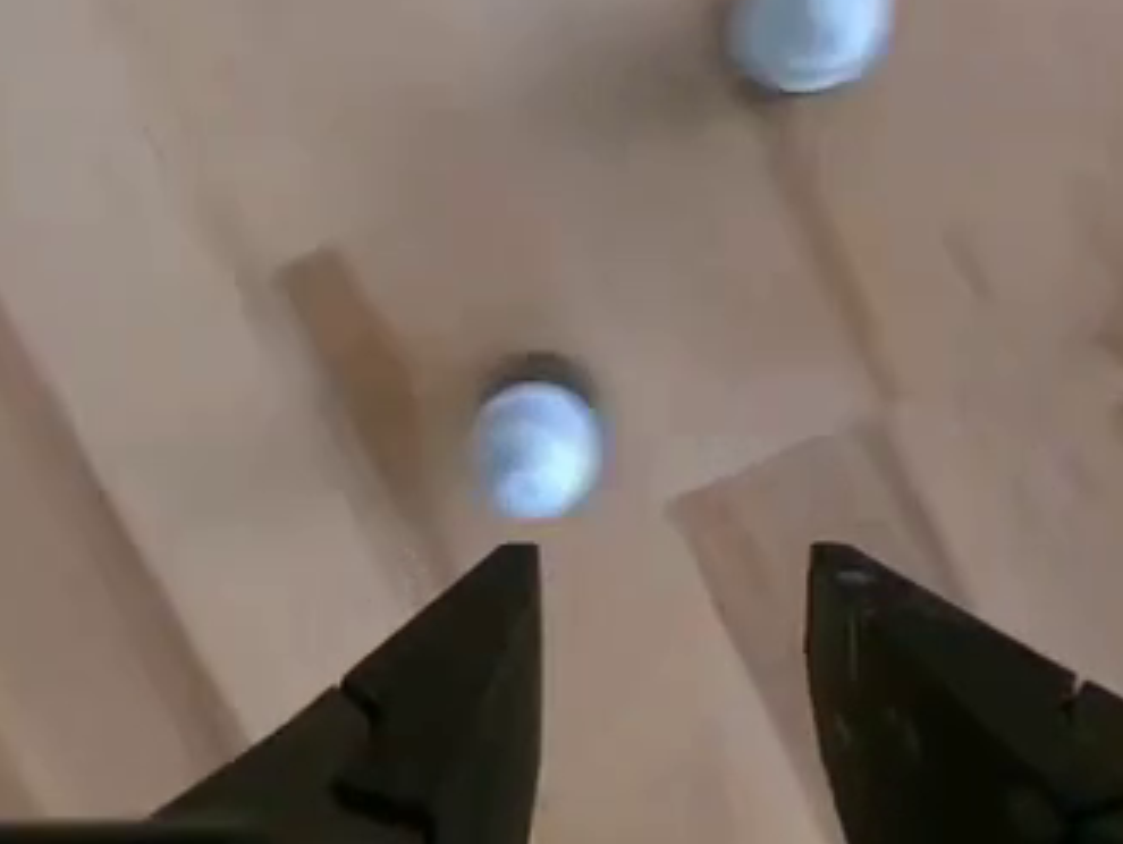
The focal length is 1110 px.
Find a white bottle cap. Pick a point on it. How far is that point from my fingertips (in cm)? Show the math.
Where the fingertips would meet: pixel (676, 587), depth ≈ 10.9 cm
White bottle cap: pixel (815, 8), depth ≈ 13.7 cm
Forward = object depth - fingertip depth = 13.7 - 10.9 = 2.8 cm
Right of the fingertips ≈ 2.0 cm
Down from the fingertips ≈ -6.7 cm
Distance = √(forward² + right² + down²) = √(2.8² + 2.0² + (-6.7)²) = 7.5 cm
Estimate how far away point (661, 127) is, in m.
0.175
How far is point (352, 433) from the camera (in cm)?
18.8
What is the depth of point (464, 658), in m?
0.079
